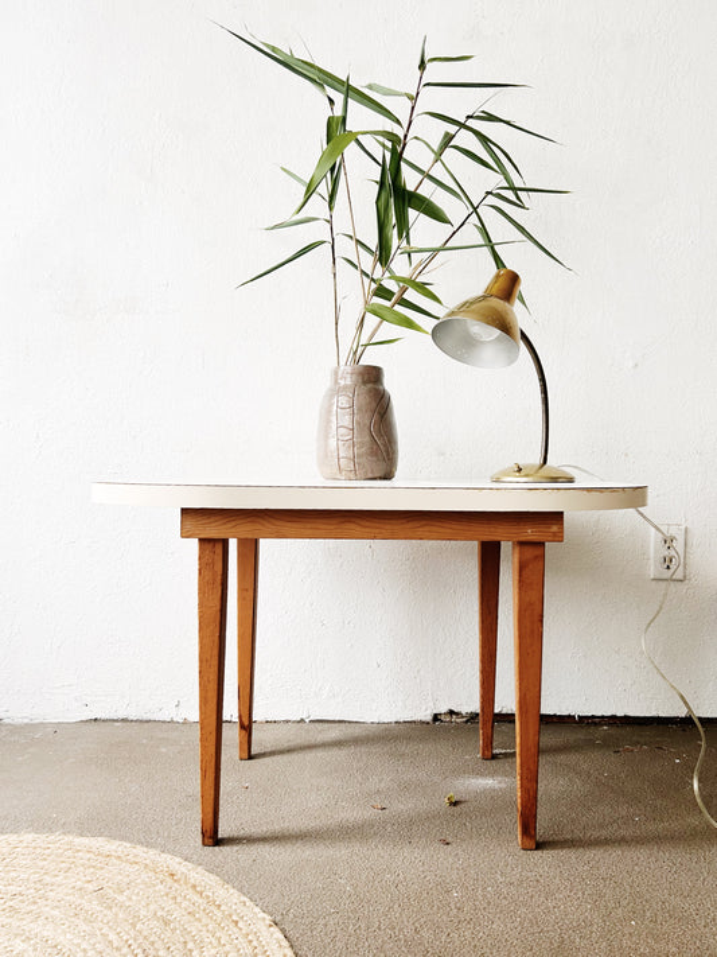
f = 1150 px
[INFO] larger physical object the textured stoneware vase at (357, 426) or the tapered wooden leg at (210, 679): The tapered wooden leg
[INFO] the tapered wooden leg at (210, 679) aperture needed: 0.04 m
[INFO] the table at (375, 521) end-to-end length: 0.83 m
